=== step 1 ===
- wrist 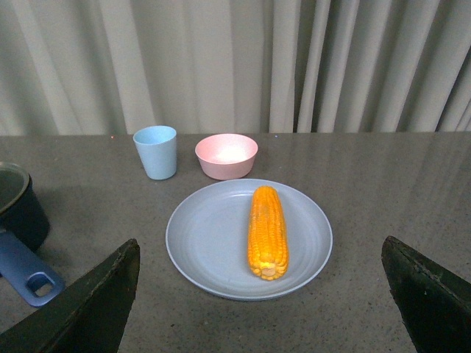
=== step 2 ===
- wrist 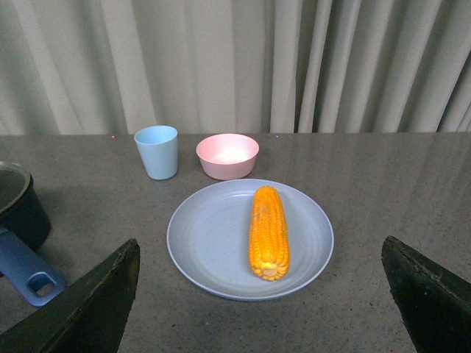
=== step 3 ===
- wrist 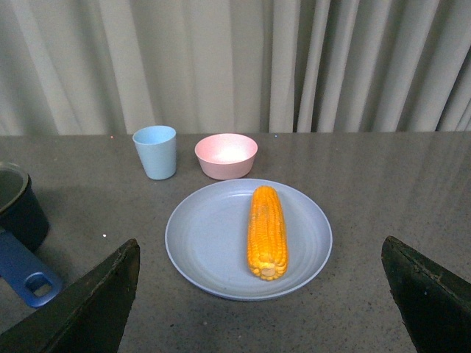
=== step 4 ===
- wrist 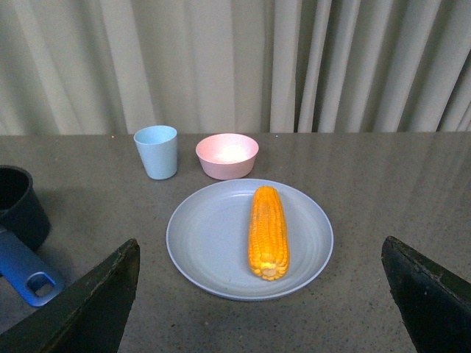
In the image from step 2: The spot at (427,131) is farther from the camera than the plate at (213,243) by 0.306 metres.
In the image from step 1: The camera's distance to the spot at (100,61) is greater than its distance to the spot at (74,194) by 0.131 metres.
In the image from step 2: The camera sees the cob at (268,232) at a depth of 0.363 metres.
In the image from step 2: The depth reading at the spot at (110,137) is 0.699 metres.
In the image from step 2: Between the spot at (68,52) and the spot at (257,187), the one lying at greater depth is the spot at (68,52).
